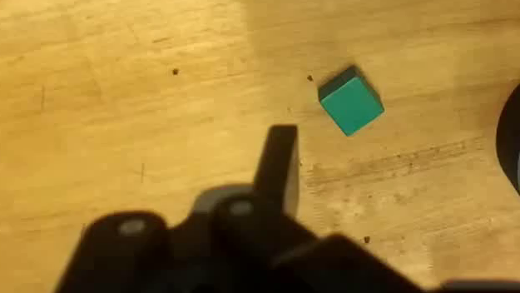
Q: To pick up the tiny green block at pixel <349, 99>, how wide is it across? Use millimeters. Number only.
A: 34
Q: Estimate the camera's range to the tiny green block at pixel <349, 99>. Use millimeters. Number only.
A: 412
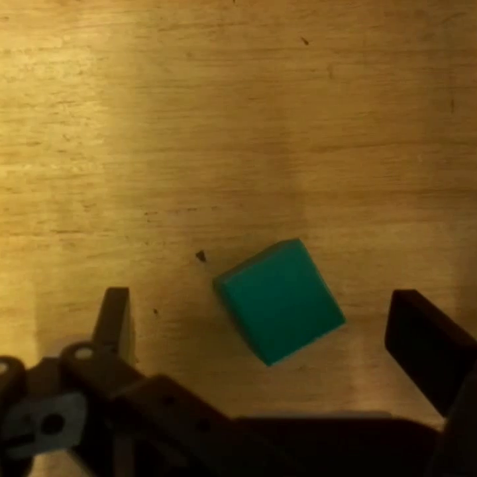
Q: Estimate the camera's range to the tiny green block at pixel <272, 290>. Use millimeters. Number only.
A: 166
